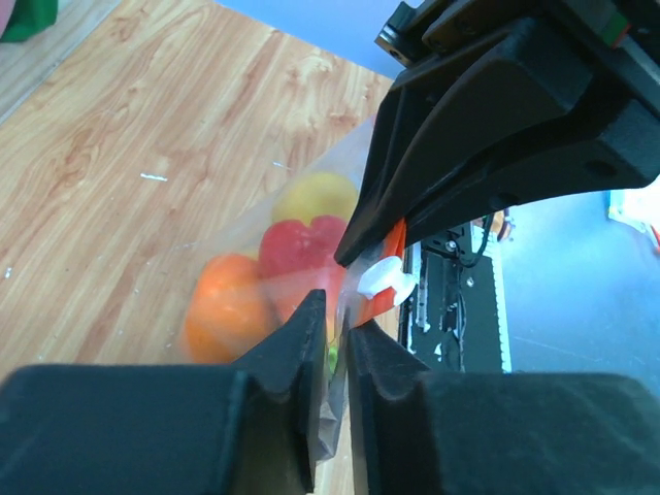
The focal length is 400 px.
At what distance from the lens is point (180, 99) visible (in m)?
0.498

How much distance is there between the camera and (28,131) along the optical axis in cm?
40.1

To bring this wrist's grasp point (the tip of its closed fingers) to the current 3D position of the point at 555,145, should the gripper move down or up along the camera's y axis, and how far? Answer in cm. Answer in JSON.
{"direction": "up", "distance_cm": 4.6}

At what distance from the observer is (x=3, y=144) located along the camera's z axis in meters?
0.384

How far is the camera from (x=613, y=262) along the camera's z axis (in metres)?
0.632

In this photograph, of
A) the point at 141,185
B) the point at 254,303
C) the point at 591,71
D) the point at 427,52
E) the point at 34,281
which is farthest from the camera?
the point at 141,185

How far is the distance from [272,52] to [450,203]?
57.6 centimetres

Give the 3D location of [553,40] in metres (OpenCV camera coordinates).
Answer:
(0.046, -0.044, 0.084)

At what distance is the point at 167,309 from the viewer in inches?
14.06

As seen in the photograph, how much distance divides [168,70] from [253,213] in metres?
0.244

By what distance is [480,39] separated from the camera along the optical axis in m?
0.101

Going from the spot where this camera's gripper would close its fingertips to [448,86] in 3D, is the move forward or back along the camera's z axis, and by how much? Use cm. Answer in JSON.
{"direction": "back", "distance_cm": 2.1}

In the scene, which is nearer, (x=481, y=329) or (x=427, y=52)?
(x=427, y=52)

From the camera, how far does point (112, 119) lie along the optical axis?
0.446 m

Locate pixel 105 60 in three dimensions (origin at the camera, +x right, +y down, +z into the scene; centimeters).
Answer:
(-28.3, -23.4, 48.8)

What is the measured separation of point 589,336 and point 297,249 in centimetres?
47.1

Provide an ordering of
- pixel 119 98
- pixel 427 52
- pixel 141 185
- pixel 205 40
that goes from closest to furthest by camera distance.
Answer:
1. pixel 427 52
2. pixel 141 185
3. pixel 119 98
4. pixel 205 40

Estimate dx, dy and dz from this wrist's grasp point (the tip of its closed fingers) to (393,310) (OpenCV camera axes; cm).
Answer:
(6.3, 4.7, 29.0)

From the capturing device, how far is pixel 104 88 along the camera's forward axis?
465 millimetres

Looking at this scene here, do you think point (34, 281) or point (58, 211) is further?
point (58, 211)

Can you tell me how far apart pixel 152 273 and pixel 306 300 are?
286 millimetres

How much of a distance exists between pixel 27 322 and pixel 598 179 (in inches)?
15.10

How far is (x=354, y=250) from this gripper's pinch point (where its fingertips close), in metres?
0.027

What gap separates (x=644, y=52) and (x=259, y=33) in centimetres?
64.8

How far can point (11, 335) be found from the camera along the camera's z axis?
30.6 cm

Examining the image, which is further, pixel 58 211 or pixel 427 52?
pixel 58 211

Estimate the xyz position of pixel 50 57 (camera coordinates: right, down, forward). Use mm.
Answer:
(-317, -214, 440)
